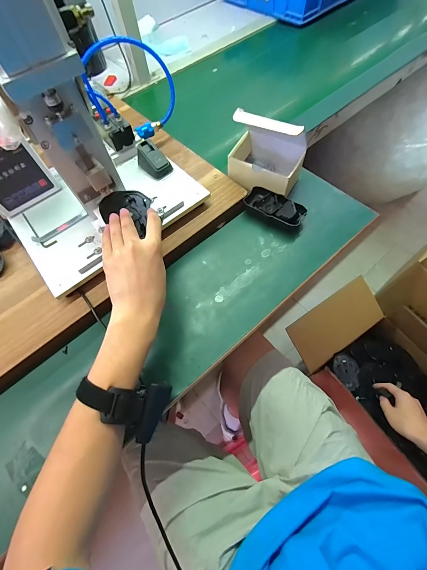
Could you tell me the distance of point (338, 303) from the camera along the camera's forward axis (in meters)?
0.96

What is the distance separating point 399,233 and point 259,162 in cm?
132.2

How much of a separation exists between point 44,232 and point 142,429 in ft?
1.18

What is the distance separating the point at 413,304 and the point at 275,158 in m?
0.75

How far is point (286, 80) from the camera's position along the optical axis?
1004 mm

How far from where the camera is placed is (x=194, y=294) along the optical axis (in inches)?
17.21

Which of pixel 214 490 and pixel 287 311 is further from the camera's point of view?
pixel 287 311

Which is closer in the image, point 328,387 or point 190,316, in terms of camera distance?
point 190,316

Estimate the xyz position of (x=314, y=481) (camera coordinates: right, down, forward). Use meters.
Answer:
(0.163, 0.316, 0.426)

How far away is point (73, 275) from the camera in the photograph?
0.41 meters

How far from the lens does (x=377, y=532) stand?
361 mm

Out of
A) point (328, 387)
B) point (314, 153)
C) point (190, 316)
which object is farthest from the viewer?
point (314, 153)

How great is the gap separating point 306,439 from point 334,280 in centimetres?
87.8

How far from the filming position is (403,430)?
0.52 m

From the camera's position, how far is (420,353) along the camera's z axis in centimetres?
90.7

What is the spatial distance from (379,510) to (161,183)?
0.62m

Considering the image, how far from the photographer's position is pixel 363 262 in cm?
121.3

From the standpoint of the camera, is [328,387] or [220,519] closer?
[220,519]

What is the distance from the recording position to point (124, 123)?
482 mm

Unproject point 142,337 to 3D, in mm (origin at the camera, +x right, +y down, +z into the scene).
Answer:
(-83, 62, 311)

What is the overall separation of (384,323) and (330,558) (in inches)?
31.37

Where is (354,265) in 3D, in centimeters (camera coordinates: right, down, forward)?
(64.2, -8.8, 120.4)

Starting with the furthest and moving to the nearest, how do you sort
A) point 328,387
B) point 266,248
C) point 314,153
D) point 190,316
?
point 314,153 > point 328,387 > point 266,248 > point 190,316
